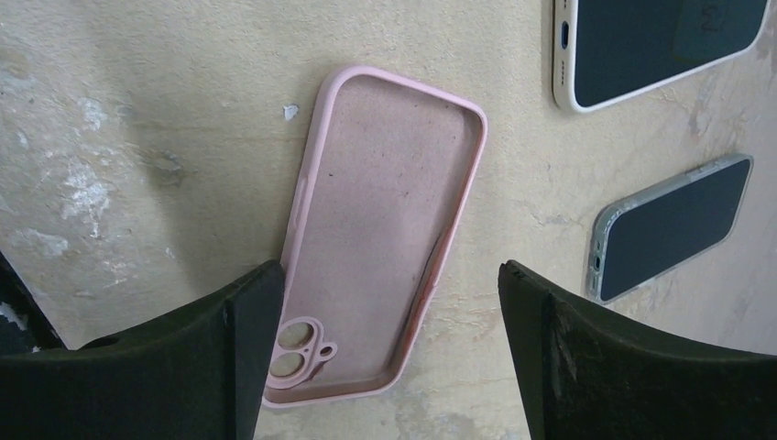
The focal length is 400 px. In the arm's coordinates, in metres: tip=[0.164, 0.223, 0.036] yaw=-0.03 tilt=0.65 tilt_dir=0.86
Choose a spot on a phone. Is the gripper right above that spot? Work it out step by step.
Phone: pixel (659, 226)
Going straight down, the gripper lands at: (360, 235)
Offset right in the image ~ 0.212 m
Offset up in the image ~ -0.033 m, ignoring height (the point only appears above the landing spot because of the viewpoint)
Image right, in the arm's axes = (cos(yaw), sin(yaw)) = (cos(-0.03), sin(-0.03)) = (1.000, -0.030)
Image up, in the arm's axes = (-sin(yaw), cos(yaw)) = (0.030, 1.000)
Move = offset right * image right + offset up * image up = 0.212 * (1.000, -0.030) + (-0.033) * (0.030, 1.000) = (0.211, -0.039) m
New position = tip + move = (0.164, 0.223) + (0.211, -0.039) = (0.375, 0.184) m
Length of the move = sqrt(0.211**2 + (-0.039)**2) = 0.215 m
Lined up (within 0.02 m)? 0.215 >= 0.02, so no
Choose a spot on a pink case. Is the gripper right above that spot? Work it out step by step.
Pink case: pixel (398, 133)
Going straight down, the gripper lands at: (360, 235)
Offset right in the image ~ 0.017 m
Offset up in the image ~ 0.044 m
Image right, in the arm's axes = (cos(yaw), sin(yaw)) = (cos(-0.03), sin(-0.03)) = (1.000, -0.030)
Image up, in the arm's axes = (-sin(yaw), cos(yaw)) = (0.030, 1.000)
Move = offset right * image right + offset up * image up = 0.017 * (1.000, -0.030) + 0.044 * (0.030, 1.000) = (0.018, 0.043) m
New position = tip + move = (0.164, 0.223) + (0.018, 0.043) = (0.182, 0.266) m
Length of the move = sqrt(0.018**2 + 0.043**2) = 0.047 m
Lined up (within 0.02 m)? 0.047 >= 0.02, so no
